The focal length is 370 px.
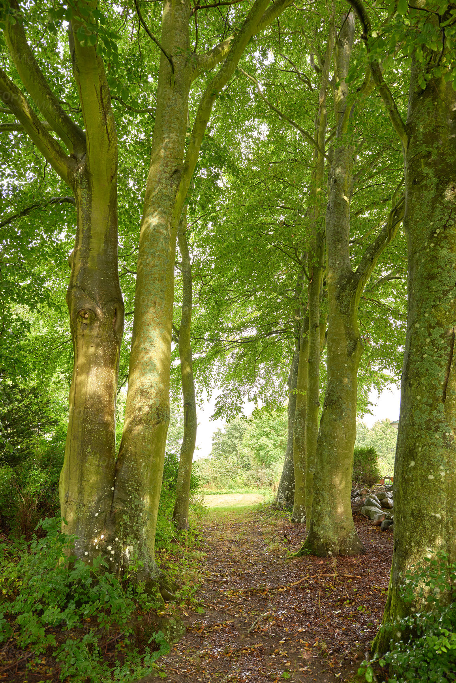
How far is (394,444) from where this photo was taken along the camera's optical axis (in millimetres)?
59750

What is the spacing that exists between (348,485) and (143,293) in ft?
15.8

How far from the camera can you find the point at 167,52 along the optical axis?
5148mm

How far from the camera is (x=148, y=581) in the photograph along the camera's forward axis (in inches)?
149

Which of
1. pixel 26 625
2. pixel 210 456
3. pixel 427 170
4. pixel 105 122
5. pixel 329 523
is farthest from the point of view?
pixel 210 456

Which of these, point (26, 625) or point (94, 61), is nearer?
point (26, 625)

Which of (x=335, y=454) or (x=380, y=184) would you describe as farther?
(x=380, y=184)

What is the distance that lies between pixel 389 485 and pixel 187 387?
855cm

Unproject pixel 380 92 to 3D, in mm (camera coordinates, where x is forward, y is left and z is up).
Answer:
(4141, -1711, 2802)

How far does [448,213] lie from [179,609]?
5007mm

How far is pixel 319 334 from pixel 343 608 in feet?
18.5

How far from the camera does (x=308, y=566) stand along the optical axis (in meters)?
5.75

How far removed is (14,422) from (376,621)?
6.45 meters

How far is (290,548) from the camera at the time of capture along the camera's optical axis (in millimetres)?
7254

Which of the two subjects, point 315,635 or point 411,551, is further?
point 315,635

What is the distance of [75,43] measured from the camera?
3990 millimetres

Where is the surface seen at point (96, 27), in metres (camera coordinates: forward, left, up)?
(3.16, 1.12, 2.69)

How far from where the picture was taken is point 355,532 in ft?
20.9

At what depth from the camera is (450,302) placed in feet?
10.7

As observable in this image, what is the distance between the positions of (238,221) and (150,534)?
7.81m

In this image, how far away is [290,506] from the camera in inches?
502

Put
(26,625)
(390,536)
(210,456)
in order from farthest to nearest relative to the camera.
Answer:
1. (210,456)
2. (390,536)
3. (26,625)

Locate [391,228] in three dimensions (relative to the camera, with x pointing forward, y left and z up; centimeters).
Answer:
(586, -260, 180)
